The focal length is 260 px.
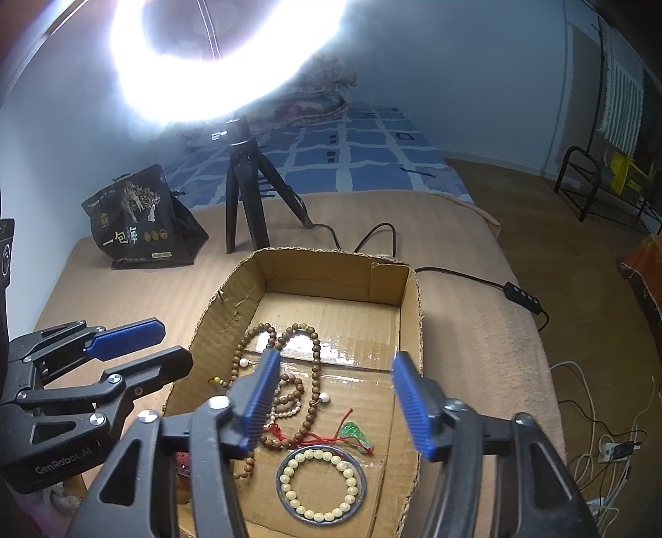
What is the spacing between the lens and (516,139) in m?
1.134

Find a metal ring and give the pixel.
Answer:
(320, 482)

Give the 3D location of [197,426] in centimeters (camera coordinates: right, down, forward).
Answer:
(-4.1, 4.2, 6.0)

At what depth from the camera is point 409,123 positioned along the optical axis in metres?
0.827

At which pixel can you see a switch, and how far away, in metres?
[521, 296], 0.262 metres

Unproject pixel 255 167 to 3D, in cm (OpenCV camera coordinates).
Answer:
(-8.2, -12.7, 23.8)

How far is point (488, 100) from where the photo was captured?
39.18 inches

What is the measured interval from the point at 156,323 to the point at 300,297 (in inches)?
6.40

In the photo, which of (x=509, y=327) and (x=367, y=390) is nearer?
(x=367, y=390)

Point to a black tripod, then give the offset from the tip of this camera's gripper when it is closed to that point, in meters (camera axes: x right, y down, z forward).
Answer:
(251, 196), offset (-0.087, -0.133, 0.117)

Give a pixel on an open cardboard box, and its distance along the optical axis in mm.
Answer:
(335, 265), 246 mm

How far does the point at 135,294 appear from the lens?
12.42 inches

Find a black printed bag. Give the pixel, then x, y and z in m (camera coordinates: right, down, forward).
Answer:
(140, 219), at (-0.301, -0.106, 0.304)

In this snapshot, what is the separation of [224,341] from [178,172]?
777mm

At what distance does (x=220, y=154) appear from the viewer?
2.342 ft

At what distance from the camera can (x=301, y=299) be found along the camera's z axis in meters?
0.278

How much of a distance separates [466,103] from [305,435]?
5.558 ft

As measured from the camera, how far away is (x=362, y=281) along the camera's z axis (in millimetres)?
252

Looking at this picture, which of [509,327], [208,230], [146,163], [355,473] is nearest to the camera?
[355,473]

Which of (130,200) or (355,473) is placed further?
(130,200)

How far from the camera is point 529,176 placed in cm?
125.0

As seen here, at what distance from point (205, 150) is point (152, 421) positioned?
103.3 cm
